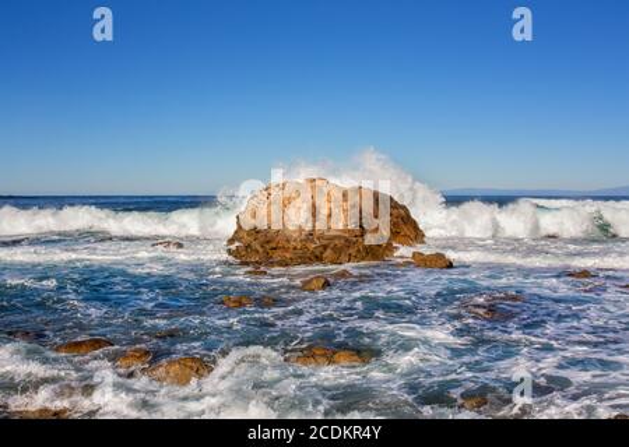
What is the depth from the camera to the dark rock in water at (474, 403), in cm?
615.8
